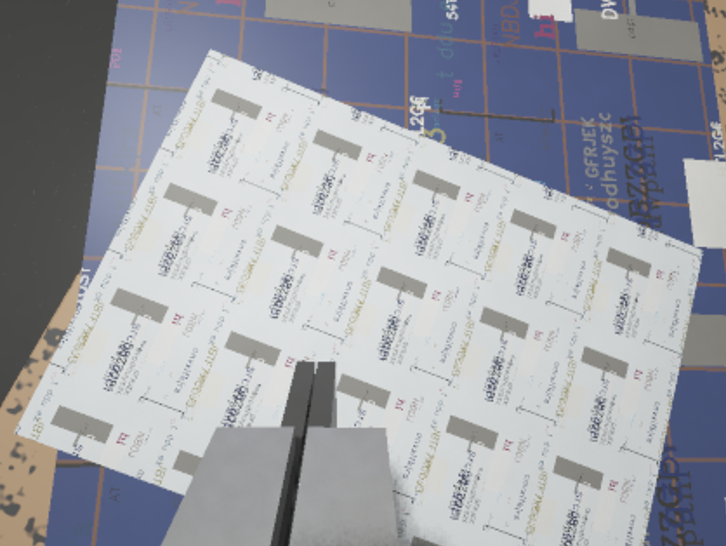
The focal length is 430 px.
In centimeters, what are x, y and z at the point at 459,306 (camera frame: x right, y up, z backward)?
(5.0, -1.8, -22.7)

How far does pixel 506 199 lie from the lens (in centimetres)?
24.2

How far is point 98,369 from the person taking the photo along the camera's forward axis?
0.197 meters

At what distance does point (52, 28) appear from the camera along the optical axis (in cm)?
110.0

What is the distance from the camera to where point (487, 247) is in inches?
9.24

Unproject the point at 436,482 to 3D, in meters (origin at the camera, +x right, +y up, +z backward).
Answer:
(0.035, -0.100, -0.209)

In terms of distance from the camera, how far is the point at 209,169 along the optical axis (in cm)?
22.1

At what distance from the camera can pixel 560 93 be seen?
10.20 inches

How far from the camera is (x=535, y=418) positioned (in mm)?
222

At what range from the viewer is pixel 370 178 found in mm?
233

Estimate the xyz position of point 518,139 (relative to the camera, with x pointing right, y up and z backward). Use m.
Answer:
(0.088, 0.075, -0.250)

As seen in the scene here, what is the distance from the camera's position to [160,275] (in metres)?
0.208
